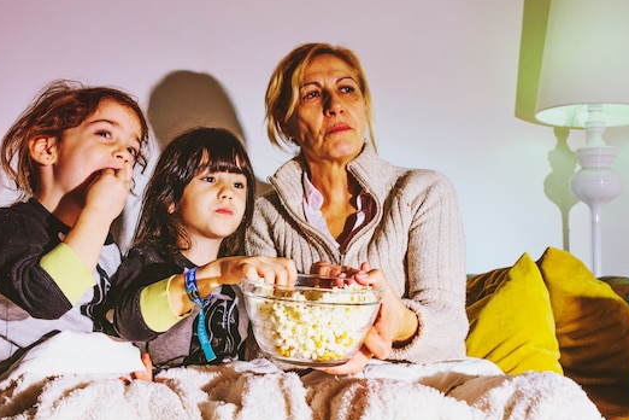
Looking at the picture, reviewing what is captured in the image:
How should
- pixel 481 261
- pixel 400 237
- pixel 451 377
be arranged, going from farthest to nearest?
pixel 481 261
pixel 400 237
pixel 451 377

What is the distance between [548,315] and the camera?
1.44 meters

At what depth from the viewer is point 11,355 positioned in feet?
3.52

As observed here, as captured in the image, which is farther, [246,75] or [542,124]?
[542,124]

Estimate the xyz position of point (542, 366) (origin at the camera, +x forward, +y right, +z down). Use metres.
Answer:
(1.36, 0.46, 0.32)

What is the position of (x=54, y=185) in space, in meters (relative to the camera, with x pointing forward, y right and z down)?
(1.14, -0.45, -0.04)

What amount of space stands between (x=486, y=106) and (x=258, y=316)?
93 cm

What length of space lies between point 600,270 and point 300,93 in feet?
3.11

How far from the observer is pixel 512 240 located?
64.9 inches

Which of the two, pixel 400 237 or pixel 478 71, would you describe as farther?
pixel 478 71

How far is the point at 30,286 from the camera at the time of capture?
3.38 ft

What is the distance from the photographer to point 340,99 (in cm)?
137

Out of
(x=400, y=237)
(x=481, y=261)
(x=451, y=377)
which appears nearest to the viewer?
(x=451, y=377)

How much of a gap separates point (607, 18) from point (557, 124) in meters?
0.28

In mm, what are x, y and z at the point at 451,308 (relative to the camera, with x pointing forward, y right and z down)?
(1235, 252, 181)

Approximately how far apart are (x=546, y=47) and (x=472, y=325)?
746mm

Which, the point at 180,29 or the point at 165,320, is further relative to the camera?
the point at 180,29

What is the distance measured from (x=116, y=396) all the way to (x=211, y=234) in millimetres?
425

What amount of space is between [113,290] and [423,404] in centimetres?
59

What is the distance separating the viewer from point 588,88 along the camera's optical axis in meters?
1.63

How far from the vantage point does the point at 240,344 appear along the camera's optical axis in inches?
49.3

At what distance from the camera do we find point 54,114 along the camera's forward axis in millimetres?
1188

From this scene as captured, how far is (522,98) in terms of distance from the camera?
1.70m
